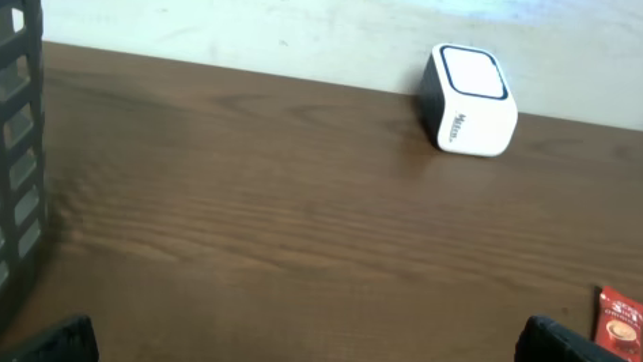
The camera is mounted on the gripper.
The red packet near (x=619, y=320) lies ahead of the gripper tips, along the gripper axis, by 0.181 m.
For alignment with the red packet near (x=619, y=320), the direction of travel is right.
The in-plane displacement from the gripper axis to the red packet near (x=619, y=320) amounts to 0.239 m right and 0.166 m down.
